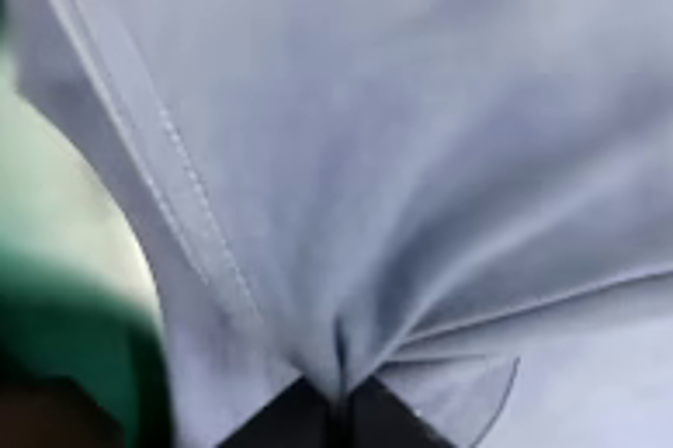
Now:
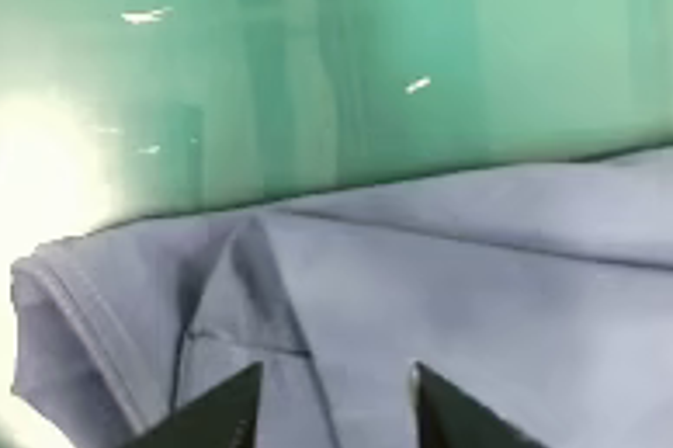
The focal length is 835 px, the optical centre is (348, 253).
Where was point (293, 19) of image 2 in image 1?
out of view
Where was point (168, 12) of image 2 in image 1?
out of view
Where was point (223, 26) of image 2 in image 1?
out of view
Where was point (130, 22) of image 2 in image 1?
out of view
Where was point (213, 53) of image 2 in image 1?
out of view
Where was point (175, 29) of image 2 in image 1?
out of view
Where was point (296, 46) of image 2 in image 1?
out of view
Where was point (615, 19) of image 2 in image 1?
out of view
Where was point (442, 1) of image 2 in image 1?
out of view
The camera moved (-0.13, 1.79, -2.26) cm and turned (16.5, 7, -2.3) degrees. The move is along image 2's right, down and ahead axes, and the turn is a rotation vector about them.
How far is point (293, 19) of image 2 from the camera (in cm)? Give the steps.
Match in image 1: out of view, so can't triangulate
Estimated depth: about 24.3 cm
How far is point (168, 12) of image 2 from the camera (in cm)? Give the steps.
Match in image 1: out of view, so can't triangulate
Estimated depth: about 23.8 cm
